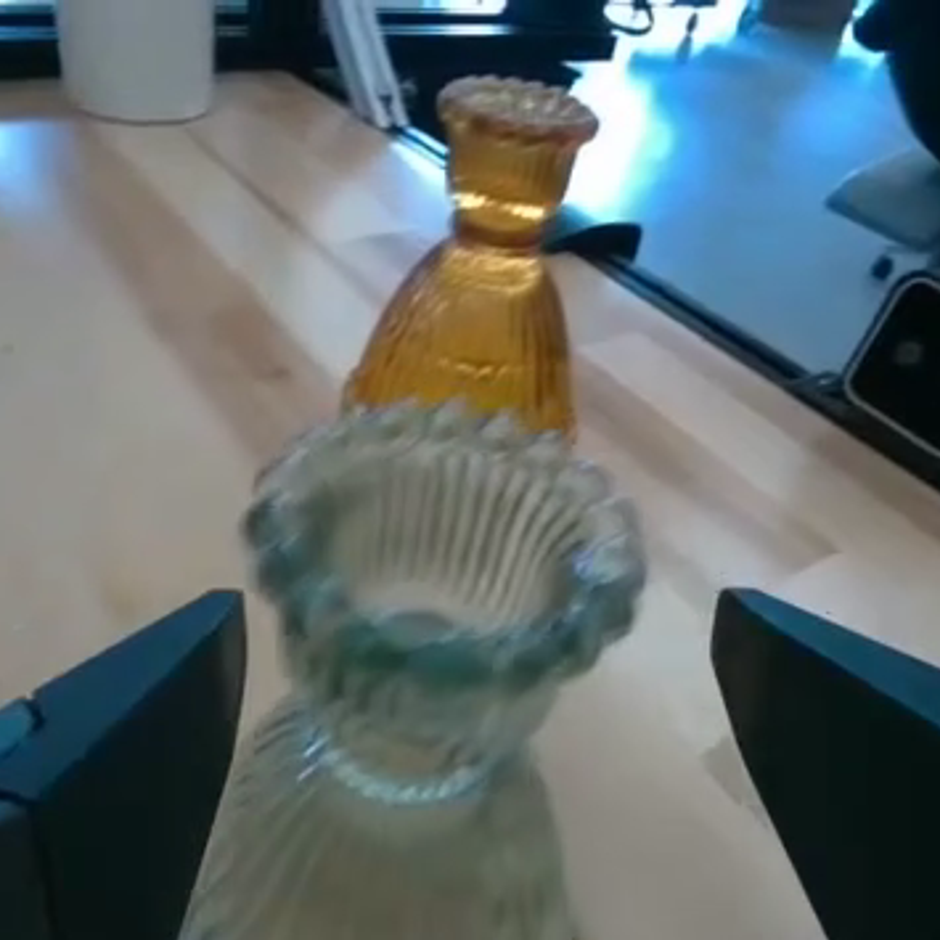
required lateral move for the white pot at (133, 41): Left.
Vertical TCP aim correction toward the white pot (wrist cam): Up.
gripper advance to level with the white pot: 368 mm.
